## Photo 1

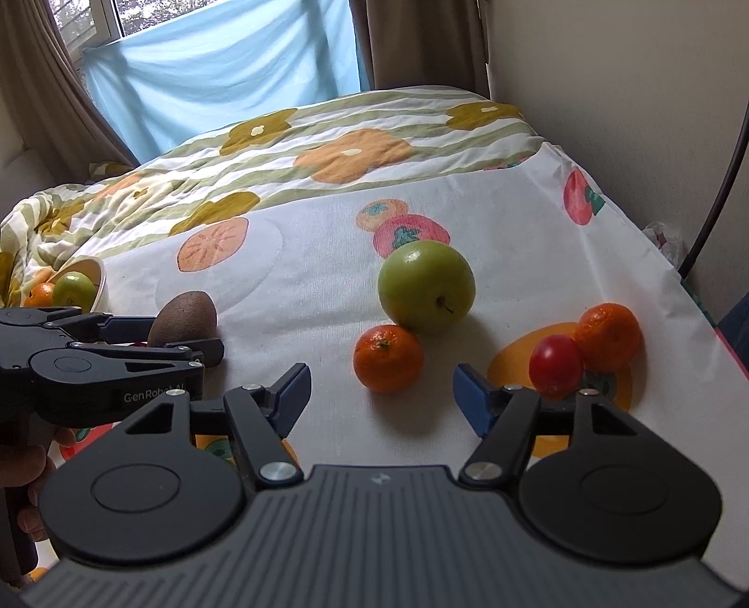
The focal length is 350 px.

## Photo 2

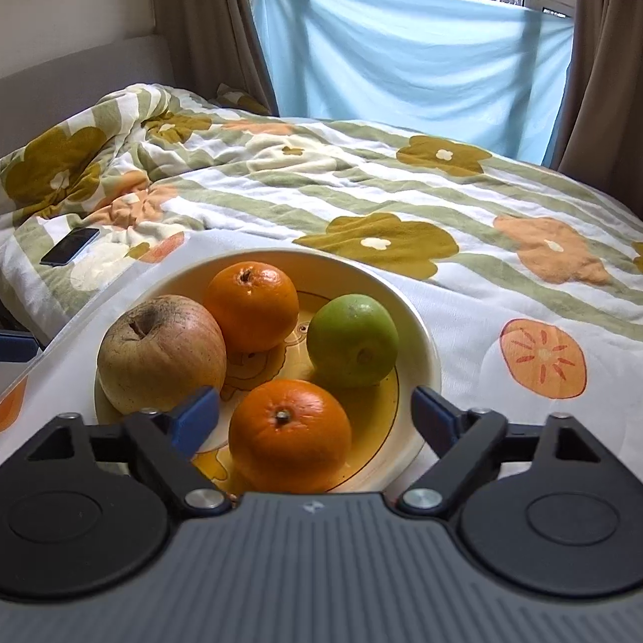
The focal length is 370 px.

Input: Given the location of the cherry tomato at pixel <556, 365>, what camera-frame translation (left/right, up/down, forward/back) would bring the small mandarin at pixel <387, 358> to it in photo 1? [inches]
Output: Right 3.4 inches; down 0.2 inches; back 0.5 inches.
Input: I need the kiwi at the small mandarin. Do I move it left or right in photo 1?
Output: Right.
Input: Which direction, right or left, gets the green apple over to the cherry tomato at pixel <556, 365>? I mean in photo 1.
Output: Right.
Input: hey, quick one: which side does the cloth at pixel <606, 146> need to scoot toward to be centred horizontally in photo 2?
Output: Left.
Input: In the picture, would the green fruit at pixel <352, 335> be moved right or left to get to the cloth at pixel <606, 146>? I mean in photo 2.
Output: Right.
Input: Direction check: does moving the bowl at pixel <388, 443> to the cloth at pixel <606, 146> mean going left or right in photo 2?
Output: Right.
